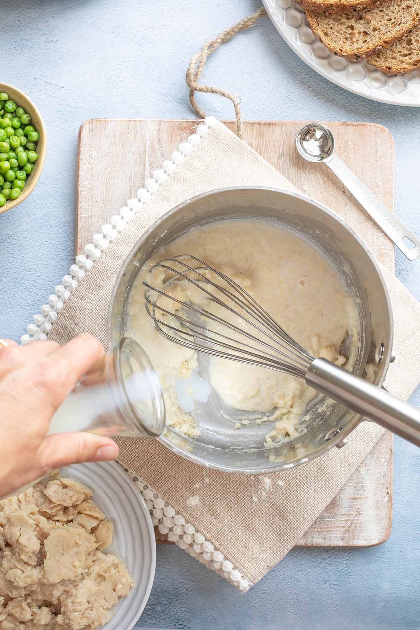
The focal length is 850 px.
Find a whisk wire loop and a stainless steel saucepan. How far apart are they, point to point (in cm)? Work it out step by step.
Whisk wire loop: at (217, 337), depth ≈ 57.2 cm
Stainless steel saucepan: at (350, 274), depth ≈ 55.1 cm
Offset in the image plane ≈ 9.5 cm
Depth offset = 57.2 − 55.1 = 2.1 cm
Total distance = √(offset in the image plane² + depth offset²) = √(9.5² + 2.1²) = 9.7 cm
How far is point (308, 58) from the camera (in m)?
0.634
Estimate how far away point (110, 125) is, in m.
0.608
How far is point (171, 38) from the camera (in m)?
0.655
